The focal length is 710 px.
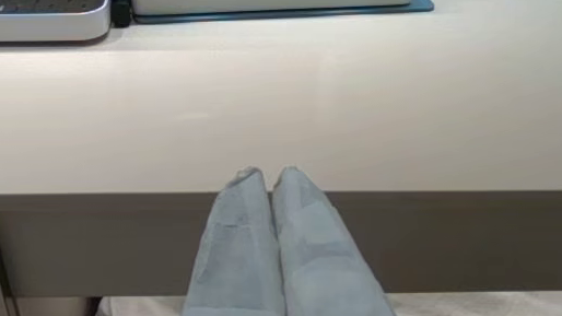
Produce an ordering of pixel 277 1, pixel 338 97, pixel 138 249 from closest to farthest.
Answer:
pixel 138 249
pixel 338 97
pixel 277 1

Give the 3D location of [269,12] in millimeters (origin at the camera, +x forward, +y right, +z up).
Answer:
(714, -15, 140)

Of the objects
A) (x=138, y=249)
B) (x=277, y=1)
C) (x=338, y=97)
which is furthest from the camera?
(x=277, y=1)

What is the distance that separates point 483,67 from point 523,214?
0.594 feet

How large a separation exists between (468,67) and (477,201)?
18.4cm

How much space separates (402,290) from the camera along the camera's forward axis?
21.17 inches

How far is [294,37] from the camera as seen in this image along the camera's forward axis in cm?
67.2

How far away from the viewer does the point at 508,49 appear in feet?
2.212

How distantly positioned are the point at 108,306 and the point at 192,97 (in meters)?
0.333

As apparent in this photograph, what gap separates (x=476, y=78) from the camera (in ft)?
2.054

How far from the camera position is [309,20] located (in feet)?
2.315

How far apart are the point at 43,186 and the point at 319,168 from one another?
190mm

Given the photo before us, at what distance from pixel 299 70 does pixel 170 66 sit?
0.110m

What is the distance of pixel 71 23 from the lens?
63.2 cm

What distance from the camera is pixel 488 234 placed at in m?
0.510

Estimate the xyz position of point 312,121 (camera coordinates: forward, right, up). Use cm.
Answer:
(55.2, 2.1, 2.6)

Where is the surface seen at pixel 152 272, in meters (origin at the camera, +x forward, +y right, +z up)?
(0.511, -0.096, -0.084)

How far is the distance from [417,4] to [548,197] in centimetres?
31.3

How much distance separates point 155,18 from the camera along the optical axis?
2.271 ft

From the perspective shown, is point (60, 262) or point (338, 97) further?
point (338, 97)

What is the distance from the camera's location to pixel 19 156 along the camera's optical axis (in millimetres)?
493

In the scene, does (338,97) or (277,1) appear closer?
(338,97)
